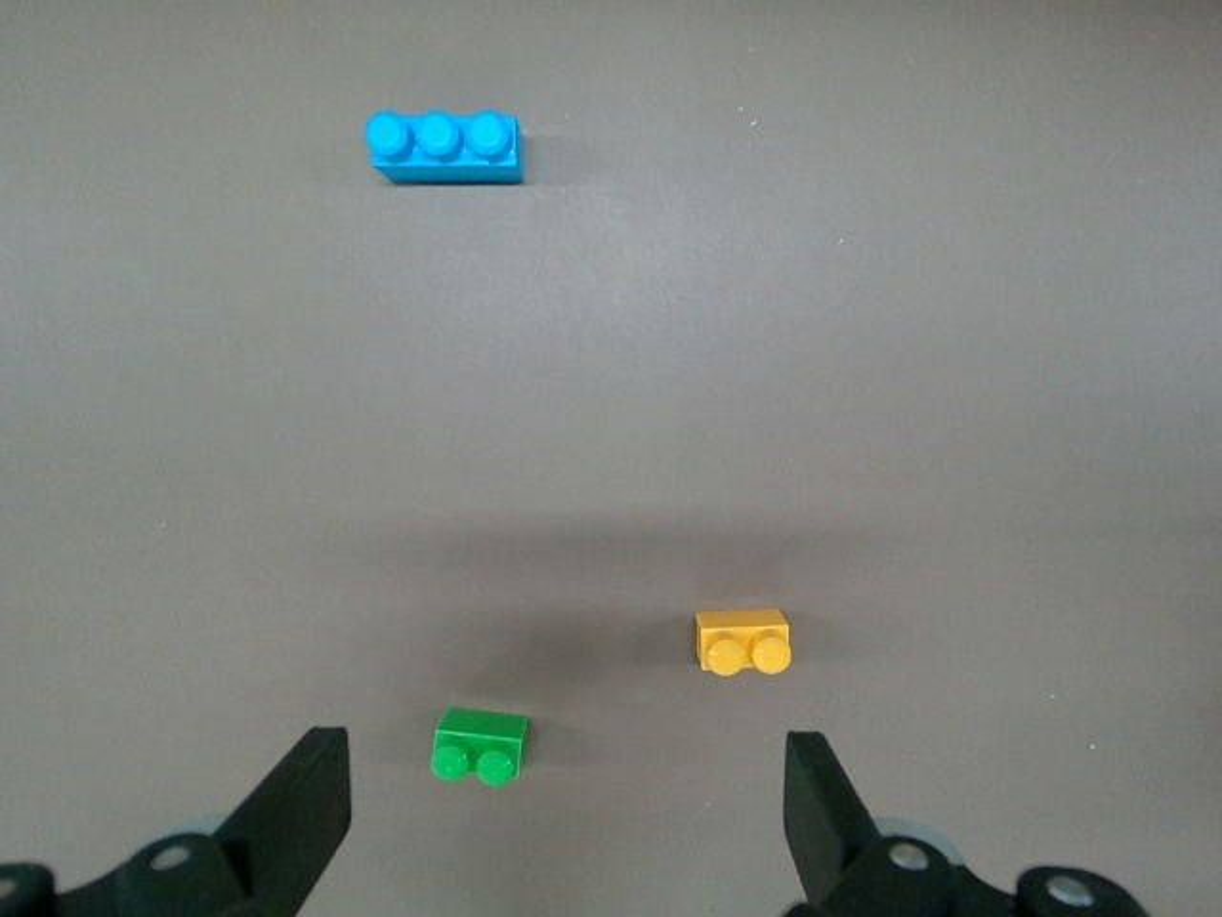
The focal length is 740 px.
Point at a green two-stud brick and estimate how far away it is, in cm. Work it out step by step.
Position in the image: (480, 746)
Edges: (434, 741), (523, 752)
Size in the image = sqrt((523 - 434)^2 + (752 - 741)^2) = 90 px
Physical size: about 6.4 cm
Distance = focal length * physical size / size in the image = 740 * 6.4 / 90 = 52.6 cm
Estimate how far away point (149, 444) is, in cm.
53.7
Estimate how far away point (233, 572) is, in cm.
55.0
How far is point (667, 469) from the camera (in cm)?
53.9
